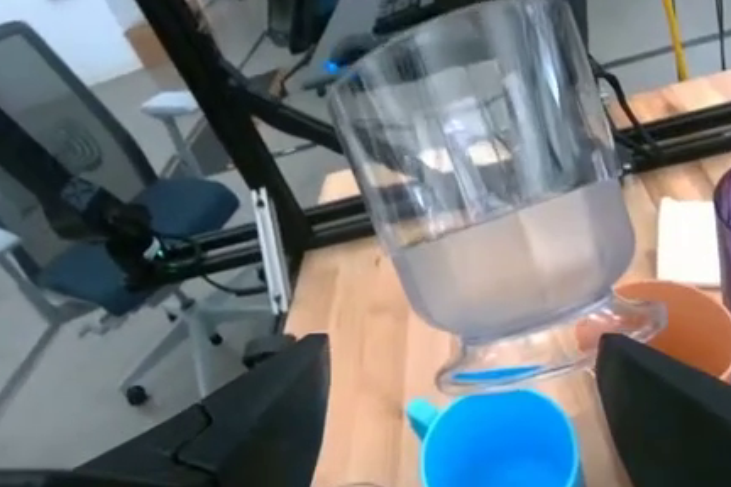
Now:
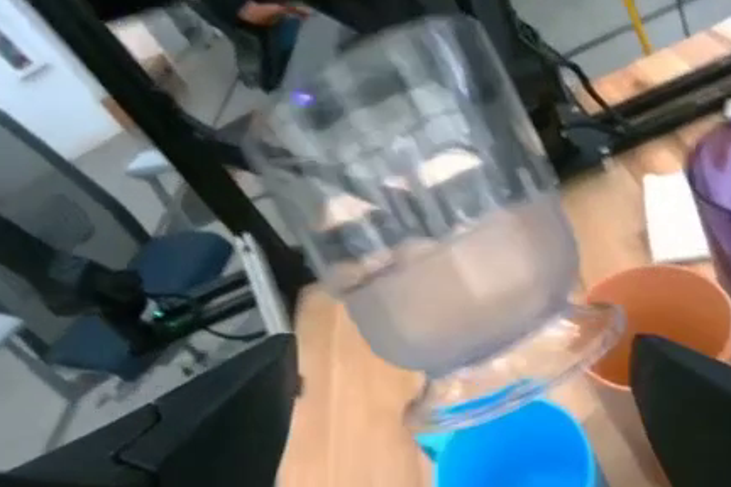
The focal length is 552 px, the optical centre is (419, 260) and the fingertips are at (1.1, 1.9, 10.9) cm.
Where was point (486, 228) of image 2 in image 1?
[557, 203]
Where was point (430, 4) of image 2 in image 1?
out of view
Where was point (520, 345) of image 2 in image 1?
[559, 326]
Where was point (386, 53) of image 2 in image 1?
[480, 23]
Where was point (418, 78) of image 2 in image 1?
[506, 52]
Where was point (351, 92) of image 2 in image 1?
[437, 55]
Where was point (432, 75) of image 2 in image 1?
[519, 51]
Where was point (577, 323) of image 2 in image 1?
[618, 314]
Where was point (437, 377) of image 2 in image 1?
[477, 344]
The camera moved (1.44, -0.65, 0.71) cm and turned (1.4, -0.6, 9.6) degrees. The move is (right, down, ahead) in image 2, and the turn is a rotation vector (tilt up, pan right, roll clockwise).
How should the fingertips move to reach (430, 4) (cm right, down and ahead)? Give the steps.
Match in image 1: out of view, so can't triangulate
Depth ≈ 15.1 cm
Right of the camera = (x - centre x) * depth / focal length = (430 - 419) * 15.1 / 552 = 0.3 cm
Down from the camera = (y - centre y) * depth / focal length = (4 - 260) * 15.1 / 552 = -7.0 cm
From the fingertips = (right, down, depth) - fingertips = (0.3, -7.0, 15.1) - (1.1, 1.9, 10.9) = (-0.8, -8.9, 4.2) cm
Between the fingers? no
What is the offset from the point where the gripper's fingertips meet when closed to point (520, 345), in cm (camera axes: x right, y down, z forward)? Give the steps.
Match in image 1: (559, 326)
Lens distortion: small
Without the rotation = (559, 326) rotated by (-1.4, 0.6, -9.6) degrees = (576, 315)
Parallax in x = 576 - 520 = 56 px
Pixels from centre = 576 - 419 = 157 px
Depth = (focal length * move right - pixels from centre * move ahead) / parallax = (552 * 1.44 - 157 * 0.71) / 56 = (794.88 - 111.47) / 56 = 683.41 / 56 = 12.2 cm
Right of the camera = (x - centre x) * depth / focal length = (520 - 419) * 12.2 / 552 = 2.2 cm
Down from the camera = (y - centre y) * depth / focal length = (345 - 260) * 12.2 / 552 = 1.9 cm
From the fingertips = (right, down, depth) - fingertips = (2.2, 1.9, 12.2) - (1.1, 1.9, 10.9) = (1.1, 0.0, 1.3) cm
Between the fingers? maybe
